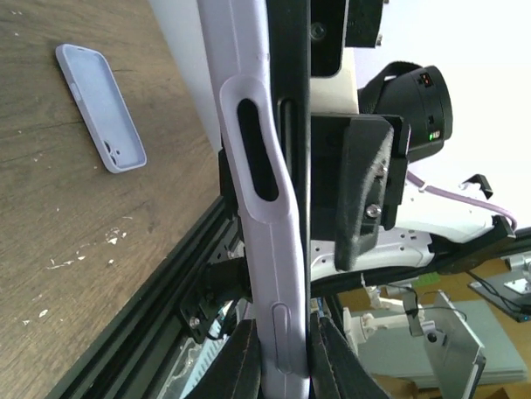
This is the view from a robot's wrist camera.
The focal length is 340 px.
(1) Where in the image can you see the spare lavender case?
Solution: <99, 107>
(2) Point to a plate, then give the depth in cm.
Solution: No plate in this image.
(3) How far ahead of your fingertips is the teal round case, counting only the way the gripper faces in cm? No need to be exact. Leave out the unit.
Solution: No teal round case visible.
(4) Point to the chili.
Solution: Not found.
